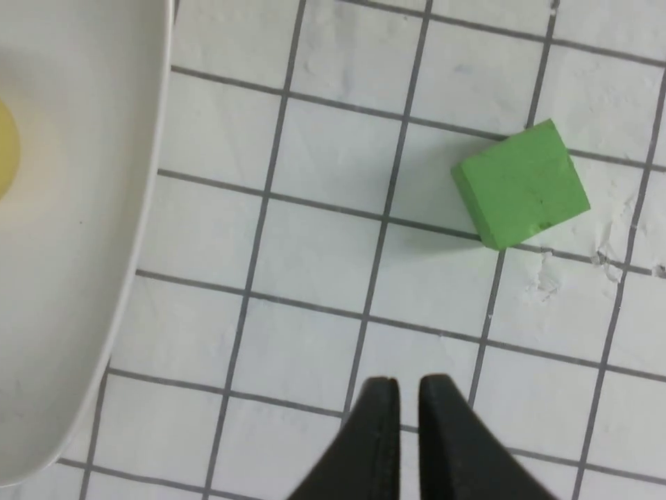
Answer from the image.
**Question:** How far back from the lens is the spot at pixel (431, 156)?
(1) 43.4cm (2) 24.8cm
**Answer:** (2) 24.8cm

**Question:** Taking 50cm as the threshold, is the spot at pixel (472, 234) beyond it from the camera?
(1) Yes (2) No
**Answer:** (2) No

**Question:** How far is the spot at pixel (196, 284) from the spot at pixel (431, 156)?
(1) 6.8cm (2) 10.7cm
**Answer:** (2) 10.7cm

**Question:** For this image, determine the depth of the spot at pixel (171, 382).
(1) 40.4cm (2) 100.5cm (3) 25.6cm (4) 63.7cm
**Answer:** (3) 25.6cm

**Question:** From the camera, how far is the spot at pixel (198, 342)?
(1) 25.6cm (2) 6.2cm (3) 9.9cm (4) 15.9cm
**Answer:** (1) 25.6cm

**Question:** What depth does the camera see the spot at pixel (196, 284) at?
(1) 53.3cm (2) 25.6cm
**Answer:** (2) 25.6cm

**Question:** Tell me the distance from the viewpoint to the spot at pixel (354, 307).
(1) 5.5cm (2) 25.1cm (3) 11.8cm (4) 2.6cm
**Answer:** (2) 25.1cm

